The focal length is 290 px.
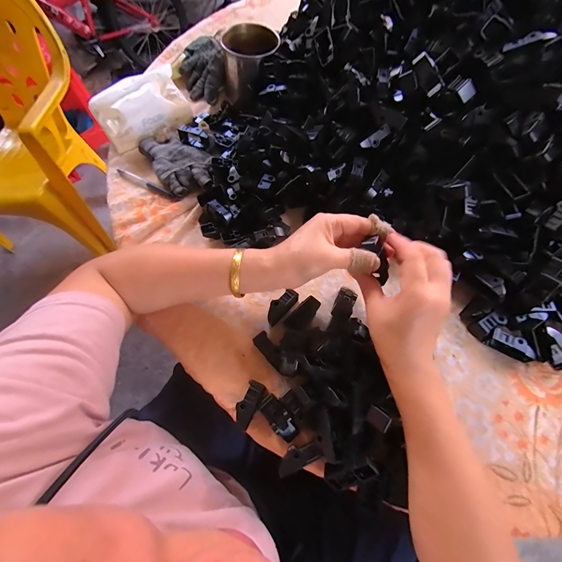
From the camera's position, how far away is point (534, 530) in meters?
0.28

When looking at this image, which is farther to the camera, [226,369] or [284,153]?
[284,153]

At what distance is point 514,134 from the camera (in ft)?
1.09

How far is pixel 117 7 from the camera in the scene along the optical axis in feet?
5.56

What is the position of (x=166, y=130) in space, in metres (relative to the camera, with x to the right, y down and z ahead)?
(-0.185, -0.242, 0.462)

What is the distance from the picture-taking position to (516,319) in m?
0.35

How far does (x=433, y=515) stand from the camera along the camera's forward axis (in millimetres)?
253

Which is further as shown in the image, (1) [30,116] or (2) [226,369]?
(1) [30,116]

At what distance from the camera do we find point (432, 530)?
24.9cm

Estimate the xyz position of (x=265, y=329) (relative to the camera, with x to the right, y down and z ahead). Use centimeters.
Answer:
(-1.9, 6.0, 35.6)

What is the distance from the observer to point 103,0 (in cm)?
163.7

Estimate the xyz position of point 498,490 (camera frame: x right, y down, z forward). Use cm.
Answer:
(21.7, 21.0, 28.7)

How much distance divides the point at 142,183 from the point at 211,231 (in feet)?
0.51

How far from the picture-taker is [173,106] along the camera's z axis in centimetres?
47.1

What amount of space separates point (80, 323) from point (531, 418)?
1.535ft

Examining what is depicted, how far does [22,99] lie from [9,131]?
0.13 metres

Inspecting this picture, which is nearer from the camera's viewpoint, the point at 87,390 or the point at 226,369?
the point at 87,390

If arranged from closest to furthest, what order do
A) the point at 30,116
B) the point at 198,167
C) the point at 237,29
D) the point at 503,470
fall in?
1. the point at 503,470
2. the point at 198,167
3. the point at 237,29
4. the point at 30,116

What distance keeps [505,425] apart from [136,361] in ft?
3.55

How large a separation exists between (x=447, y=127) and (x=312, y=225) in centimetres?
22.8

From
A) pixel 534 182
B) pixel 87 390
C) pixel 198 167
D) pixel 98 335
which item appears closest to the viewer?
pixel 87 390

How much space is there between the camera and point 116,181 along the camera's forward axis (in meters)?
0.45

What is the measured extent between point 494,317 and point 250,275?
292mm
